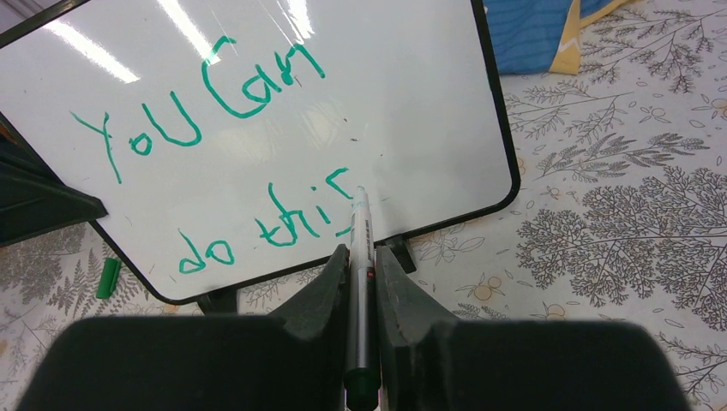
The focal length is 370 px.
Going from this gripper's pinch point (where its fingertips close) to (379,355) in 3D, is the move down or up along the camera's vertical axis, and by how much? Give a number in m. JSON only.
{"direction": "down", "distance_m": 0.019}

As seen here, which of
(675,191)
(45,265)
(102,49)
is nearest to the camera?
(102,49)

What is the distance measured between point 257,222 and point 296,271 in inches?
1.95

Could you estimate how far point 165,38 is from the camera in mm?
213

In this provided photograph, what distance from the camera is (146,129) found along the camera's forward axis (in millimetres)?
241

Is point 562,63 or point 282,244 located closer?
point 282,244

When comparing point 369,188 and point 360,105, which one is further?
point 369,188

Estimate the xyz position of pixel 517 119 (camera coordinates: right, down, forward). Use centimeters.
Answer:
(12.5, -7.5, 30.7)

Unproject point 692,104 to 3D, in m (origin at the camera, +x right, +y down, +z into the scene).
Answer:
(0.237, -0.077, 0.268)

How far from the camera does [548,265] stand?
25.3cm

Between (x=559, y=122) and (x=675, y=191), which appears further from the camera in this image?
(x=559, y=122)

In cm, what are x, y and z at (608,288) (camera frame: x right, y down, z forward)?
(15.4, 5.0, 23.5)

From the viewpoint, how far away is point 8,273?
17.13 inches

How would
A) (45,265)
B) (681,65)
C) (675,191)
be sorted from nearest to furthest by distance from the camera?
(675,191), (681,65), (45,265)

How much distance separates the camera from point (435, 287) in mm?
271

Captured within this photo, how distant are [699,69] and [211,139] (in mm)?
360

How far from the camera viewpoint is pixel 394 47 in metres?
0.21

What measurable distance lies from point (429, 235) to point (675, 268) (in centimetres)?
15.7

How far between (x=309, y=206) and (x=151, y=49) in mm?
135

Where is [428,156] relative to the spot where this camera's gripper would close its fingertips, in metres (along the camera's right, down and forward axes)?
(0.040, -0.053, 0.092)

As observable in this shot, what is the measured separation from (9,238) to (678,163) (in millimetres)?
471

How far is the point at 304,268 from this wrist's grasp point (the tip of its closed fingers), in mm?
147

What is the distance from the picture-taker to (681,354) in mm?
210

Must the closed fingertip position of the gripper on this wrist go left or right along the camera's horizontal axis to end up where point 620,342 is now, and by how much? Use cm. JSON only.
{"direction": "right", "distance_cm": 2.3}

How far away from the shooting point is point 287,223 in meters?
0.27

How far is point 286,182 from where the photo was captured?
254 mm

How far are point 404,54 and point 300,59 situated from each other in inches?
2.38
